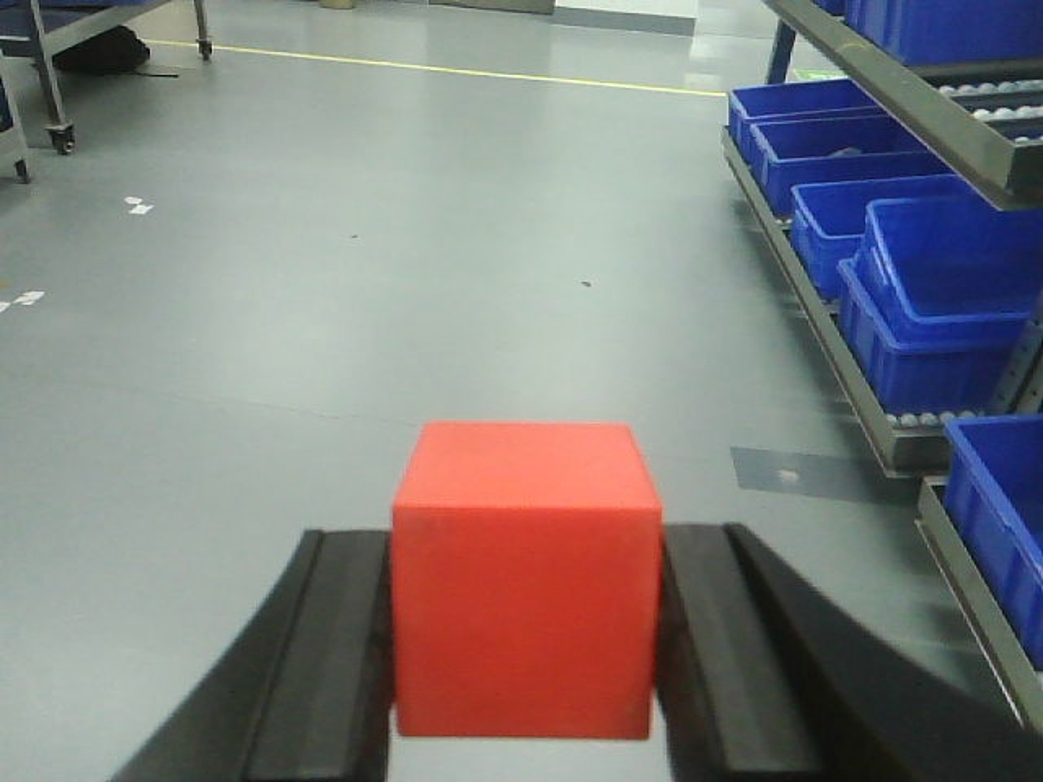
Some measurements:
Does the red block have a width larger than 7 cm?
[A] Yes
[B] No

[B] No

